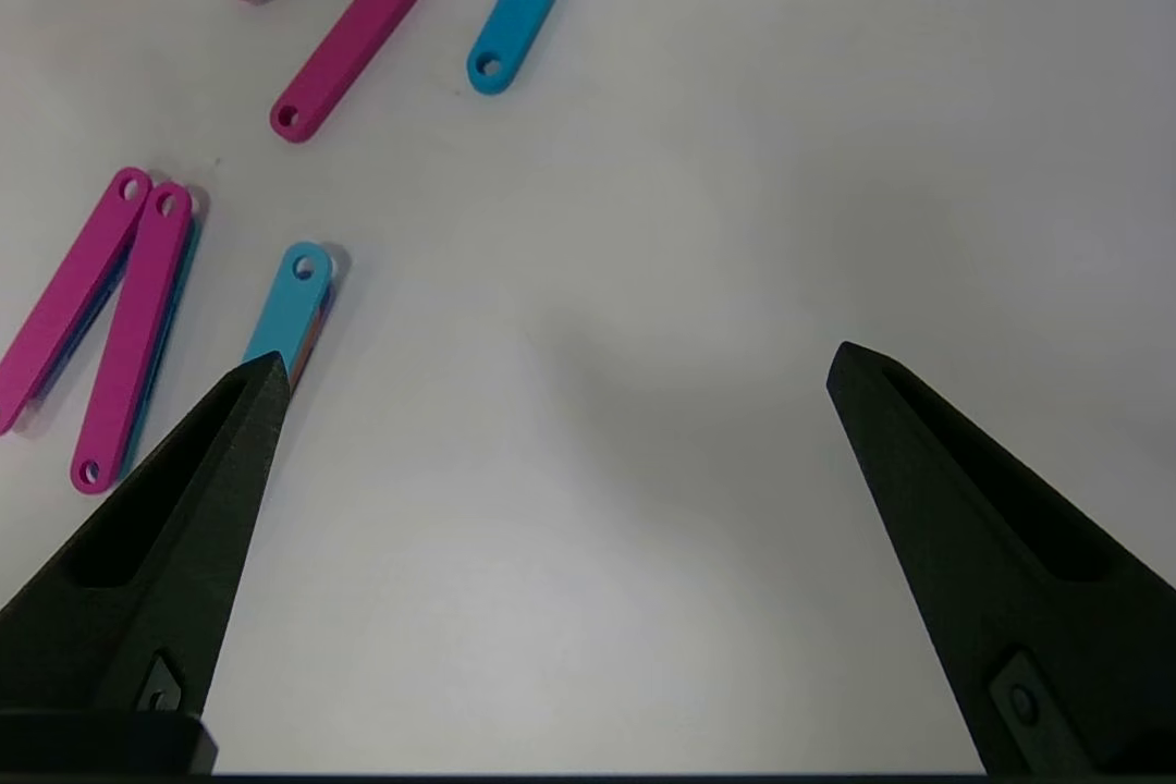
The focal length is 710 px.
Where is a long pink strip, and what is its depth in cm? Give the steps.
Position in the image: (152, 265)
Edge pixels: (89, 492), (176, 184)
Size in pixels = sqrt((176 - 89)^2 + (492 - 184)^2) = 320 px
True size: about 12.8 cm
Depth = focal length * true size / size in pixels = 710 * 12.8 / 320 = 28.4 cm
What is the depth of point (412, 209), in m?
0.27
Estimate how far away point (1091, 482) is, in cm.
21.1
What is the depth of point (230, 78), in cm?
29.7
